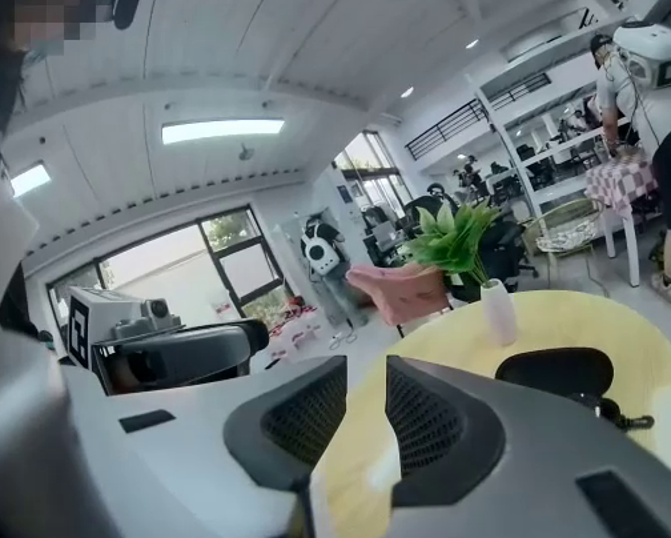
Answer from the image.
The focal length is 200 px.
Prompt: Which is more close to camera, the spot at pixel column 370, row 251 or the spot at pixel column 207, row 116?
Response: The spot at pixel column 207, row 116

Prompt: What distance is the spot at pixel column 326, row 330 from the camera at?
Response: 3.00 metres

Prompt: How far off is the spot at pixel column 385, row 105 from whoever took this picture?
Response: 2.37 metres

